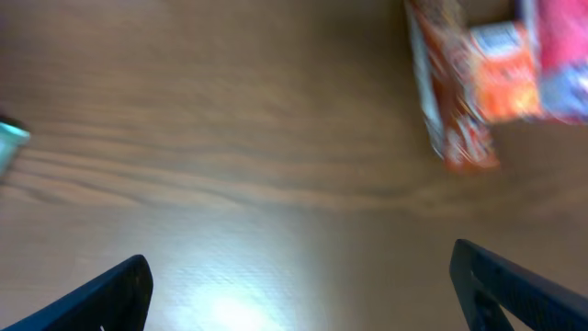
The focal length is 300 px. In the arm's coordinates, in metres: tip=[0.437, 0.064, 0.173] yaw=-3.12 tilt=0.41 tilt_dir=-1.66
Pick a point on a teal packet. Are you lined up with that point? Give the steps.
Teal packet: at (15, 134)
Spot straight below the gripper: (282, 197)
Gap right in the picture ≈ -0.237 m
Gap up in the picture ≈ 0.054 m
Picture right, in the arm's axes = (cos(yaw), sin(yaw)) = (cos(-3.12), sin(-3.12)) = (-1.000, -0.022)
Picture up, in the arm's axes = (-sin(yaw), cos(yaw)) = (0.022, -1.000)
Move = gap right × picture right + gap up × picture up = -0.237 × (-1.000, -0.022) + 0.054 × (0.022, -1.000) = (0.238, -0.049) m
Target = tip + move = (0.437, 0.064) + (0.238, -0.049) = (0.675, 0.015) m
Distance to move = √(0.238² + (-0.049)²) = 0.243 m
Lined up (within 0.02 m)? 0.243 ≥ 0.02, so no
